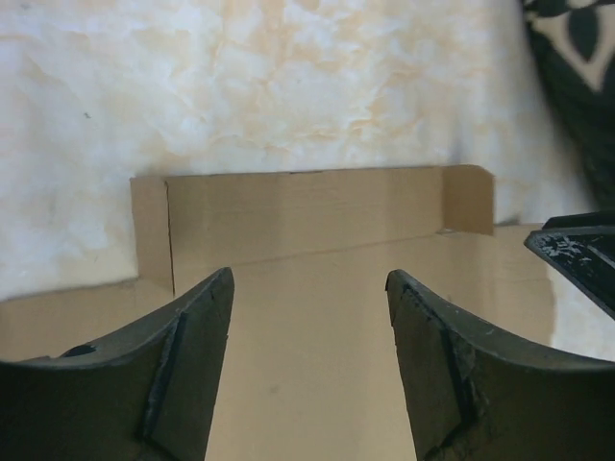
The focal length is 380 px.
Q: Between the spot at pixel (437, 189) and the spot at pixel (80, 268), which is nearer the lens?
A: spot at pixel (80, 268)
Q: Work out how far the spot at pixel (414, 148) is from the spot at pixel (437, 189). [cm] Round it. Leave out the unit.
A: 4
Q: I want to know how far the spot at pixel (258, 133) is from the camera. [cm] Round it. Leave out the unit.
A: 25
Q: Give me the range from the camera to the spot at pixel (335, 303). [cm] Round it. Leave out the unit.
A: 29
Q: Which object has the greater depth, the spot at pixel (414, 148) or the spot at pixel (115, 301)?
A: spot at pixel (414, 148)
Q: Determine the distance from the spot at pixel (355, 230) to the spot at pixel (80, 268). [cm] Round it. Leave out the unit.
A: 19
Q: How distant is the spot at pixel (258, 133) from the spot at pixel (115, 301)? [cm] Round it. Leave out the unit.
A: 14
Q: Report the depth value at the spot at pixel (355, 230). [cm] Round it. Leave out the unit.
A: 29
